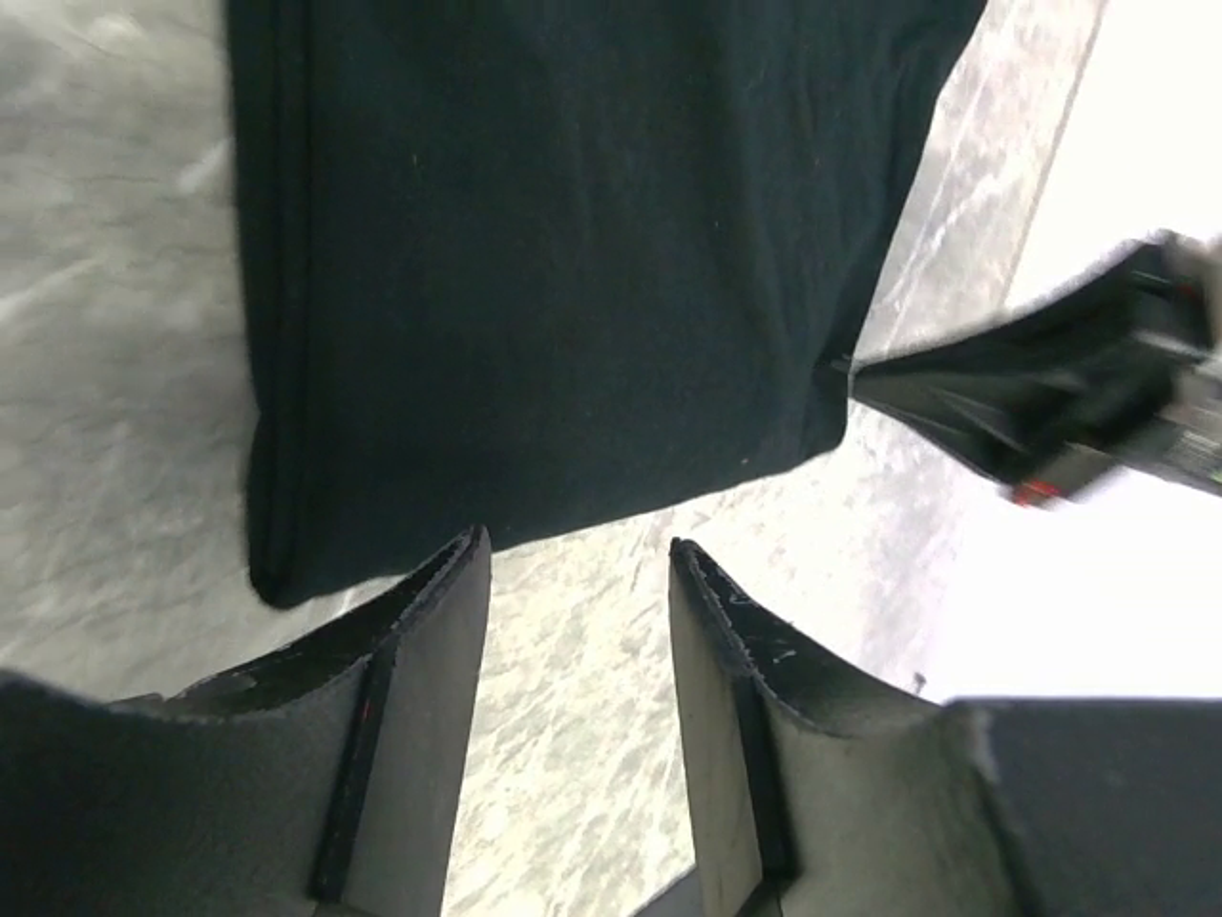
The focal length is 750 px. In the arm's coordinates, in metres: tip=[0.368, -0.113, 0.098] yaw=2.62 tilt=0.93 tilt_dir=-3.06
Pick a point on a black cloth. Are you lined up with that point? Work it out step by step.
Black cloth: at (566, 243)
Spot straight below the gripper: (390, 459)
Error right in the image ≈ 0.057 m
Error up in the image ≈ 0.049 m
Image right, in the arm's axes = (cos(yaw), sin(yaw)) = (cos(2.62), sin(2.62)) = (-0.867, 0.498)
Image up, in the arm's axes = (-sin(yaw), cos(yaw)) = (-0.498, -0.867)
Move = error right × image right + error up × image up = 0.057 × (-0.867, 0.498) + 0.049 × (-0.498, -0.867) = (-0.074, -0.014) m
Goal = tip + move = (0.368, -0.113) + (-0.074, -0.014) = (0.294, -0.127) m
Length of the move = √((-0.074)² + (-0.014)²) = 0.075 m
Lined up (within 0.02 m)? 0.075 ≥ 0.02, so no
